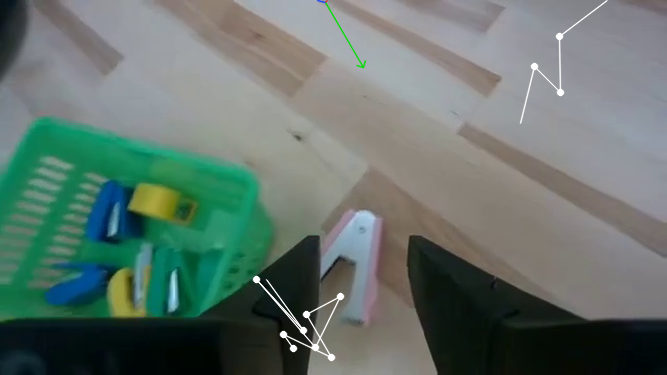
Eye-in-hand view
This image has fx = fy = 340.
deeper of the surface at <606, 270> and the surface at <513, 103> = surface at <513, 103>
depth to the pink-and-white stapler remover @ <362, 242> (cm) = 17.0
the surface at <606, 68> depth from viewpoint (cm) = 18.1
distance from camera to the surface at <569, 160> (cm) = 17.1
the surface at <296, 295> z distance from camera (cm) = 6.8
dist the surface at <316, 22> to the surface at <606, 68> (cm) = 17.9
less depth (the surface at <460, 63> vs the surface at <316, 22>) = surface at <460, 63>
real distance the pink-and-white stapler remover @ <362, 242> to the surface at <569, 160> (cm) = 11.4
